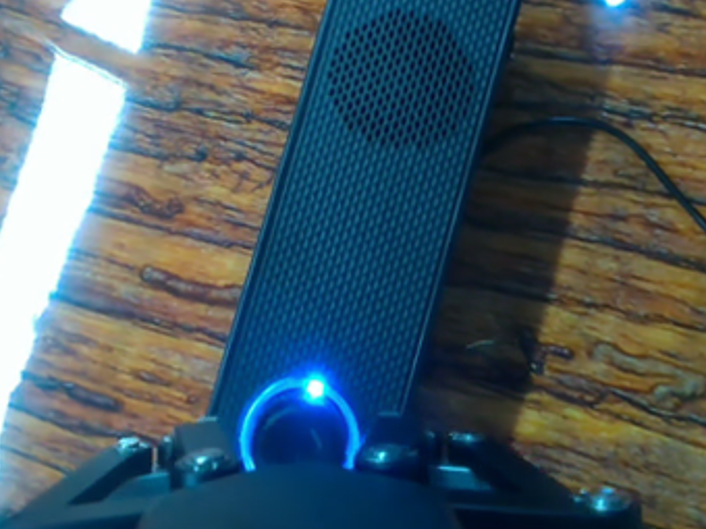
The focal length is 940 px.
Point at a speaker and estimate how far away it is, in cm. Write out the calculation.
Pixel: (345, 274)
Opposite edges: (279, 173), (454, 225)
Apparent span = √((454 - 279)² + (225 - 173)²) = 183 px
True span ≈ 5.6 cm
Depth = focal length × true span / apparent span = 940 × 5.6 / 183 = 28.8 cm
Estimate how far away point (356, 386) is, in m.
0.280
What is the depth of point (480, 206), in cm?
33.8
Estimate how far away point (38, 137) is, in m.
0.373
